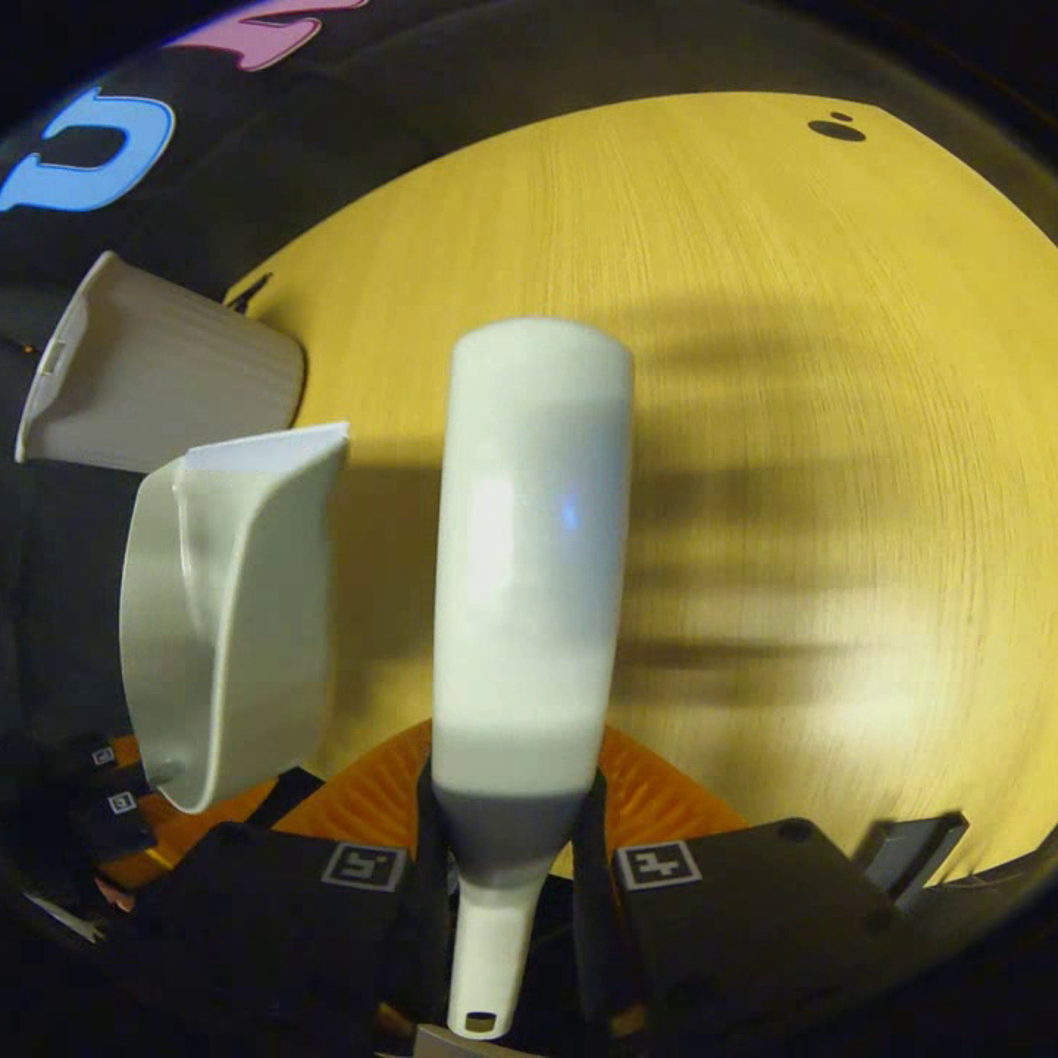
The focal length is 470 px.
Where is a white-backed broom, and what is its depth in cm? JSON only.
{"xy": [528, 560], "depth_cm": 8.6}
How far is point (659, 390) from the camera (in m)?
0.248
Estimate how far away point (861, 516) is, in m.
0.177
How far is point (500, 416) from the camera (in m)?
0.085
